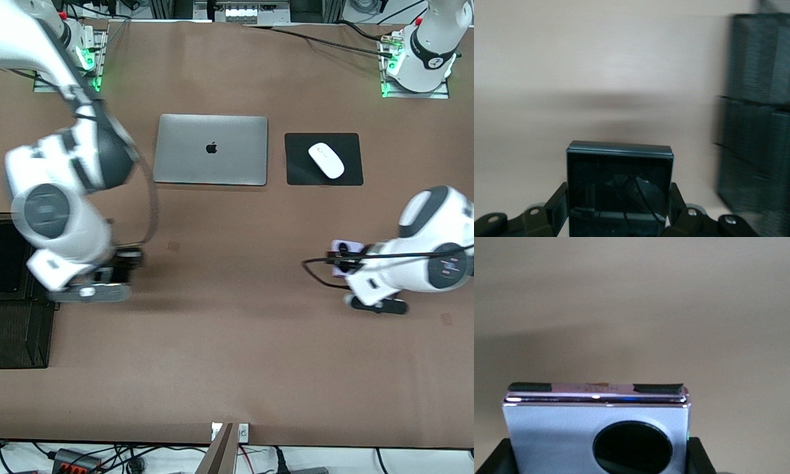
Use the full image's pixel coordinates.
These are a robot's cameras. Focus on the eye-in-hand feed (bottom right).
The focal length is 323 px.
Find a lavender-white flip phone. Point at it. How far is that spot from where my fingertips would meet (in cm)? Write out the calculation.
Where the fingertips would meet: pixel (602, 447), depth ≈ 16.4 cm
Lavender-white flip phone: pixel (596, 456), depth ≈ 13.2 cm
Forward = object depth − fingertip depth = 13.2 − 16.4 = -3.2 cm
Right of the fingertips ≈ 0.0 cm
Down from the fingertips ≈ -0.9 cm
Distance = √(forward² + right² + down²) = √((-3.2)² + 0.0² + (-0.9)²) = 3.3 cm
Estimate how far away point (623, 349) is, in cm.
25.7
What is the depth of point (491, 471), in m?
0.123
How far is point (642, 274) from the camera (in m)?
0.238
